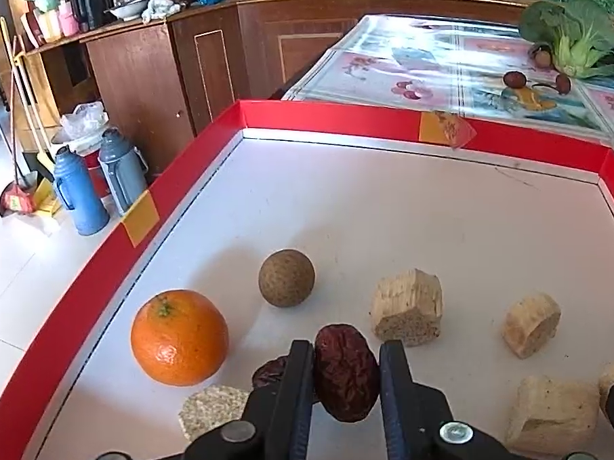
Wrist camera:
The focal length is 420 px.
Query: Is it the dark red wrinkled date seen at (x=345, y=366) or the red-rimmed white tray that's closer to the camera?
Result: The dark red wrinkled date
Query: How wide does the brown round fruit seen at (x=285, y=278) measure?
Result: 2 cm
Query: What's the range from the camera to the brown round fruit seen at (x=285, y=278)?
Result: 16 cm
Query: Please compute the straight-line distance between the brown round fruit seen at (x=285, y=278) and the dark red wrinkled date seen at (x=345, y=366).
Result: 6 cm
